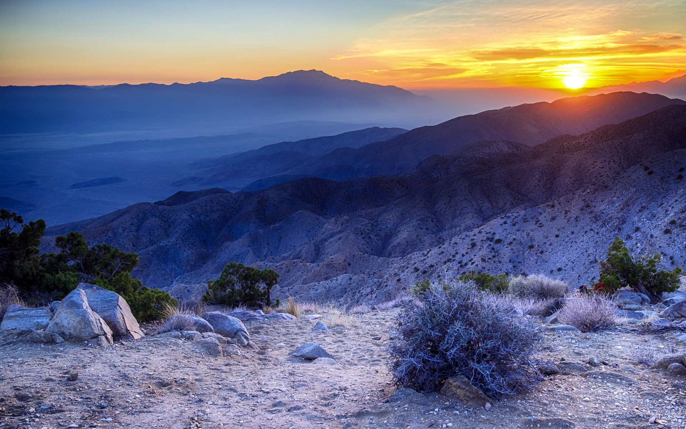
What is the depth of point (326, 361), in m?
7.006
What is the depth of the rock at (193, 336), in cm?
744.9
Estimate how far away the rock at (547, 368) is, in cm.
537.5
